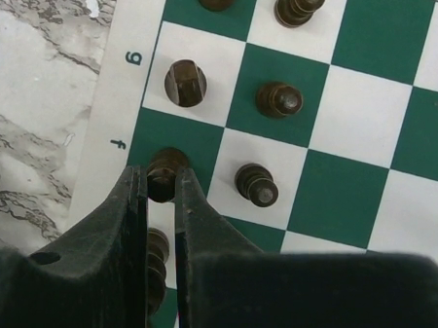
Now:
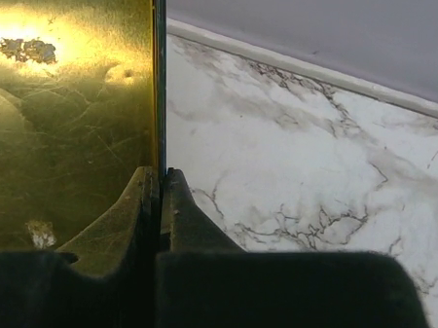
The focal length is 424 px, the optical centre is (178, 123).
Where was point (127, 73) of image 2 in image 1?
out of view
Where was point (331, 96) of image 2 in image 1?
out of view
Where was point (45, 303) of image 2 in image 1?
on the gripper
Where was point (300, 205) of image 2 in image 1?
out of view
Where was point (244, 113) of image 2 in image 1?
out of view
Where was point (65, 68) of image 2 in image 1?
out of view
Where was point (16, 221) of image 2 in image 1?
out of view
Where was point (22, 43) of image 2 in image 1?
out of view
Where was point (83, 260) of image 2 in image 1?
on the gripper
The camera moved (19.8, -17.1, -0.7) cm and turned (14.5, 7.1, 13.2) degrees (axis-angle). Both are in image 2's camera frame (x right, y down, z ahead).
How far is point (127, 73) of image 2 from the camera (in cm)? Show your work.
Match in image 1: out of view, so can't triangulate
Depth ≈ 17.5 cm
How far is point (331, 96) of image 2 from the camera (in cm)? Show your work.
Match in image 1: out of view, so can't triangulate
Depth ≈ 27.0 cm
